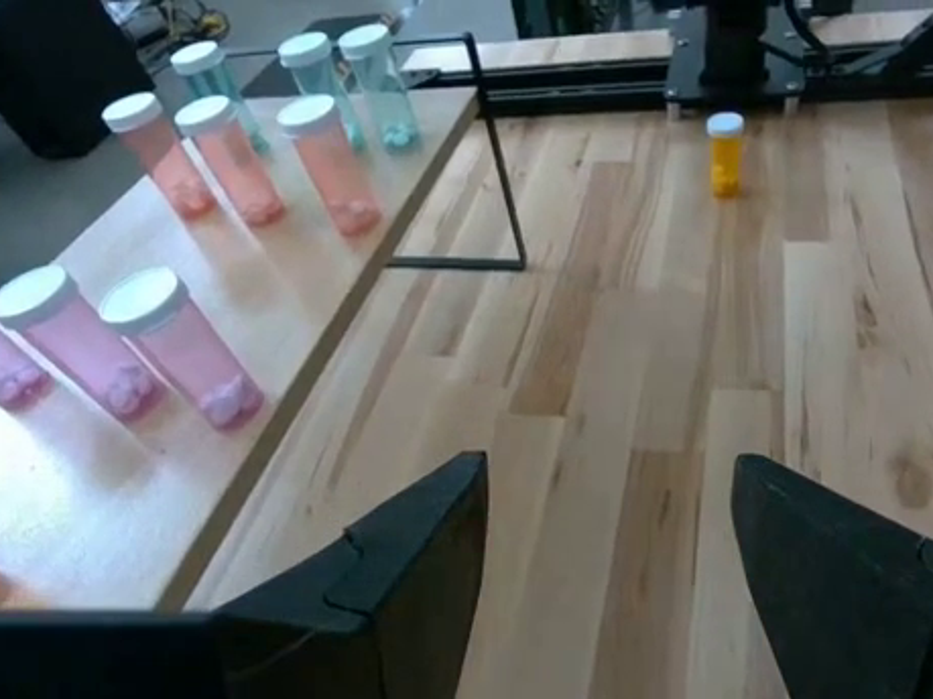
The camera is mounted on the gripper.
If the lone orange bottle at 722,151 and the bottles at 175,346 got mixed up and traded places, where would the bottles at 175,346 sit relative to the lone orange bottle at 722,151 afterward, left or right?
right
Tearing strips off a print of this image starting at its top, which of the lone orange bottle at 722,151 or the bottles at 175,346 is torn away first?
the lone orange bottle
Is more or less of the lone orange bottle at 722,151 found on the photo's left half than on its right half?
less
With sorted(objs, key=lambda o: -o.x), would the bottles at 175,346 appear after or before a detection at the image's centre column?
after
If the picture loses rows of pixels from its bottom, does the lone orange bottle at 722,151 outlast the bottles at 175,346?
yes
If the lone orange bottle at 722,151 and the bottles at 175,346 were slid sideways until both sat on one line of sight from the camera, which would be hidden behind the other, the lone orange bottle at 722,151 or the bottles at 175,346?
the lone orange bottle
